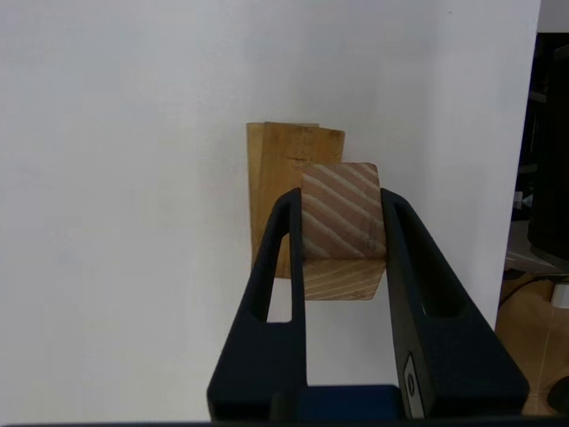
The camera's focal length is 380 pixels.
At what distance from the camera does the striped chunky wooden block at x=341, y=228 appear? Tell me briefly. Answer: The striped chunky wooden block at x=341, y=228 sits 4.4in from the camera.
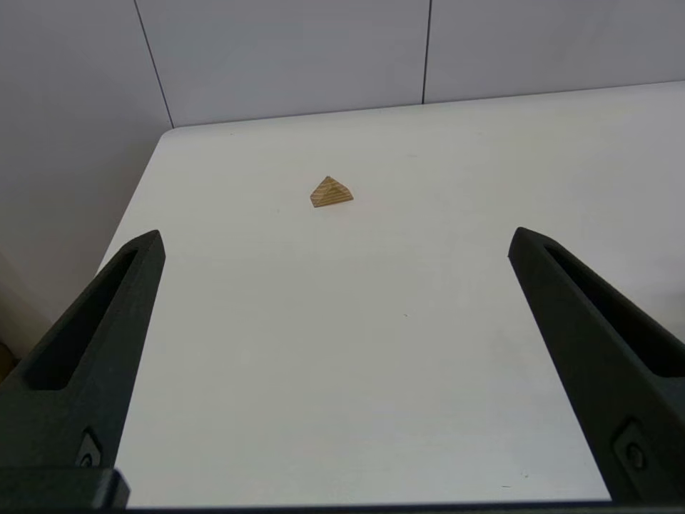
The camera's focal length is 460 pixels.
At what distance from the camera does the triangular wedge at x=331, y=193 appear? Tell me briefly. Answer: The triangular wedge at x=331, y=193 sits 21.6in from the camera.
